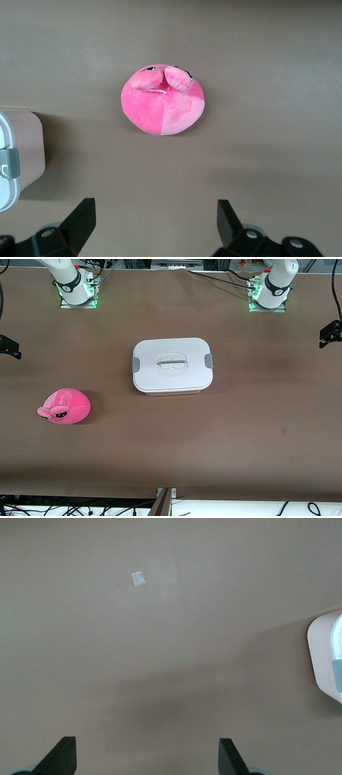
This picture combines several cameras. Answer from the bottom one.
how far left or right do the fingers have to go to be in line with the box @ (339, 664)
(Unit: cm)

right 32.9 cm

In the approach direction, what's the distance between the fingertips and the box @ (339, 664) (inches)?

approx. 10.8 in

